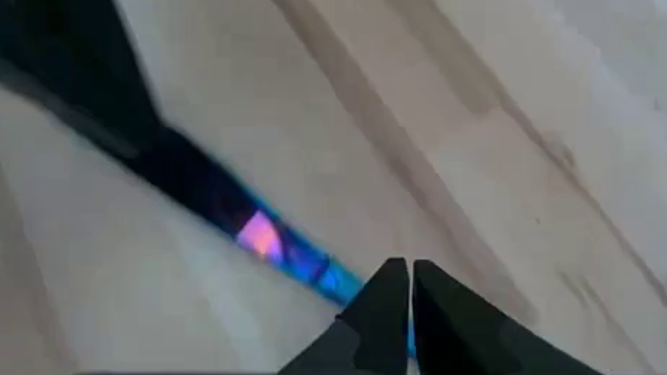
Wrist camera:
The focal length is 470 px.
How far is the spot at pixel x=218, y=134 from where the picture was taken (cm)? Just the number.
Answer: 16.3
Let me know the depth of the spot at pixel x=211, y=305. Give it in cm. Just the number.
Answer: 14.4
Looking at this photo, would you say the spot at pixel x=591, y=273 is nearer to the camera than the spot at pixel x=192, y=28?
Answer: Yes
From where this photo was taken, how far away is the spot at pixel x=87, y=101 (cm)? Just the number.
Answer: 9.9
